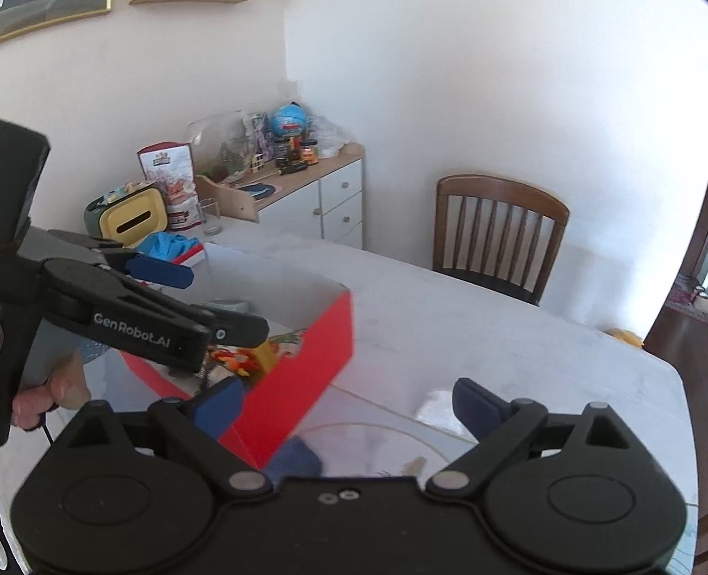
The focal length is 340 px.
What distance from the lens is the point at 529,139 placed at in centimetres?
94.5

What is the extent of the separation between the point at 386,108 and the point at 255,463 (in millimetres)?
1184

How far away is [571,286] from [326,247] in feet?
3.183

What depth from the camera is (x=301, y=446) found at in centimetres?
35.0

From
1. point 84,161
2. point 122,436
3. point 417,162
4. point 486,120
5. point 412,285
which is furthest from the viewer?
point 417,162

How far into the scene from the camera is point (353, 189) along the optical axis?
1264mm

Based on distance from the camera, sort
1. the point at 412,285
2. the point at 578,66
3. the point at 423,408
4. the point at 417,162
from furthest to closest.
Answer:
the point at 417,162, the point at 578,66, the point at 412,285, the point at 423,408

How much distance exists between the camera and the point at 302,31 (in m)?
1.075

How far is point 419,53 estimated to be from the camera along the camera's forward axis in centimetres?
95.3

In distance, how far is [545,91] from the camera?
2.720ft

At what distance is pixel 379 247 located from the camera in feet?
4.837

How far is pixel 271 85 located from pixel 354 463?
1339mm

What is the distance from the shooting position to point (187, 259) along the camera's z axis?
49.3 cm

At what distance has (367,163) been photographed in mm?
1286

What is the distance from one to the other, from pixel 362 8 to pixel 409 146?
56.7cm

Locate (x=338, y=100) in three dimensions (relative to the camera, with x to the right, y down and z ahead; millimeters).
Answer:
(-58, -722, 1191)

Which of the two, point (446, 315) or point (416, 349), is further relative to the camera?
point (446, 315)

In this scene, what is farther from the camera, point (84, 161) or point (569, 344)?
point (84, 161)

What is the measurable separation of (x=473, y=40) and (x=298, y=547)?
48.26 inches

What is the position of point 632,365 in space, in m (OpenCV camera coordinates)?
(0.450, 0.121, 0.410)

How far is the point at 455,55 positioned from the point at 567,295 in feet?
3.126

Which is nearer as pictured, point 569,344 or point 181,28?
point 569,344

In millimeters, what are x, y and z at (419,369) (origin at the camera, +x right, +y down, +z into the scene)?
(87, 107, 440)
